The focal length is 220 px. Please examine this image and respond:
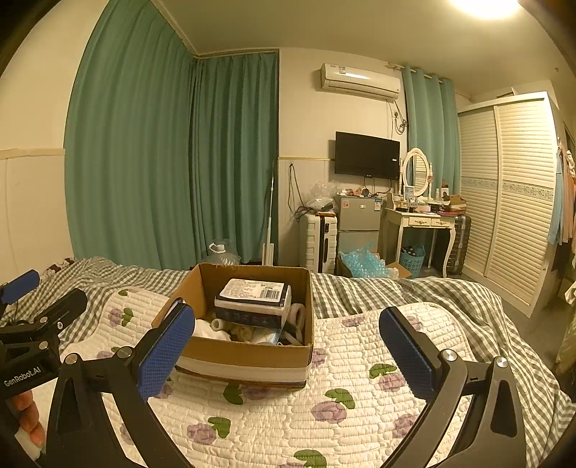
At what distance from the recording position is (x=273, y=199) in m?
2.161

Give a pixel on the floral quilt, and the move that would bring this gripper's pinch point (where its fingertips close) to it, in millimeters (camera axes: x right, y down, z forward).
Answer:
(288,425), offset (0, 206, 90)

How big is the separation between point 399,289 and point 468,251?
2271mm

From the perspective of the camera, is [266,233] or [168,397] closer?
[168,397]

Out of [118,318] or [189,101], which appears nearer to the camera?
[118,318]

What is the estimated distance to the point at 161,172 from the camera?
145.5 centimetres

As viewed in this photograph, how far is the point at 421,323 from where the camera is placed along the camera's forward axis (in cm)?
34.0

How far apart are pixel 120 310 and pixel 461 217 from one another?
262.2 centimetres

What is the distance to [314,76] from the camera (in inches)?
71.87

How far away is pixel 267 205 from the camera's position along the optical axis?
7.229ft

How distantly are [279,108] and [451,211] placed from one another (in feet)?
6.678

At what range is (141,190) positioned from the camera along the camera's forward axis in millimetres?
1228

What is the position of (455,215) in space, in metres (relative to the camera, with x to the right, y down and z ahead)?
(1.704, -0.264, 1.777)

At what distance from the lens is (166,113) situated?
4.505 ft

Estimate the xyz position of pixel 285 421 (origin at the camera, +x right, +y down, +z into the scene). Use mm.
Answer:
(-2, 241, 226)

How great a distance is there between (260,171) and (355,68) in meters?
1.483

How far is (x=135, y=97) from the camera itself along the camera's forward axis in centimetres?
93.4

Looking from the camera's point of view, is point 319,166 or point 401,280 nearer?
point 401,280
